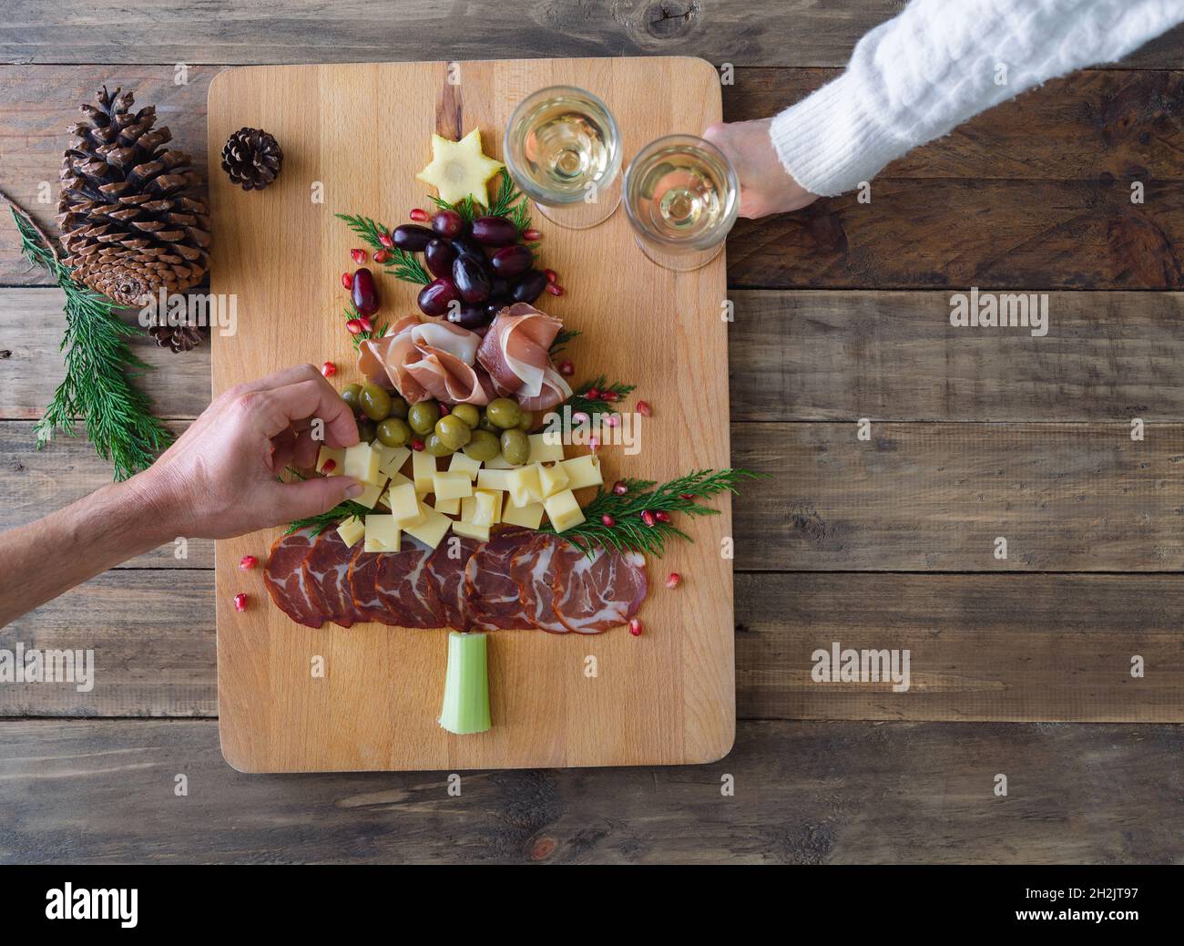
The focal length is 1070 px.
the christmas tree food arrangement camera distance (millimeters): 631
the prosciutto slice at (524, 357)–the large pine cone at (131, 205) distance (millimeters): 240
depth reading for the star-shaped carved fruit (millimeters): 643
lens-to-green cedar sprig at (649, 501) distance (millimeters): 644
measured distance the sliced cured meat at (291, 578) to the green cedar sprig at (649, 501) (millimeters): 221
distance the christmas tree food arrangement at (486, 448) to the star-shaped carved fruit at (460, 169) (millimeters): 170
